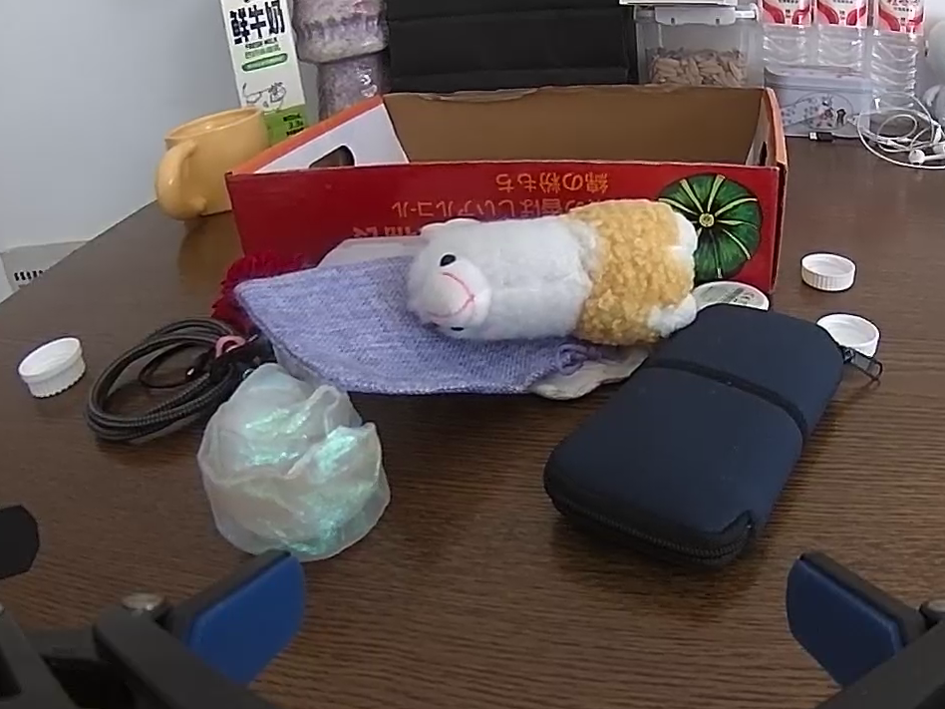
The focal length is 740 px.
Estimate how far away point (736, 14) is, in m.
0.62
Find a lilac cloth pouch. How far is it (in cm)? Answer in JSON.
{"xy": [338, 322], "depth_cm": 28.8}
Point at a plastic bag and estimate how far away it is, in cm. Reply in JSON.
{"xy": [288, 462], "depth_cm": 21.3}
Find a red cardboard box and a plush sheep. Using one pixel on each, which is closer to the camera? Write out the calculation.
Red cardboard box: pixel (576, 133), depth ≈ 57.6 cm
Plush sheep: pixel (598, 272), depth ≈ 28.3 cm
Comparison: 28.3 < 57.6
Closer: plush sheep
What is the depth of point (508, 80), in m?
0.72
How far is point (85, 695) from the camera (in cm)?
7.3
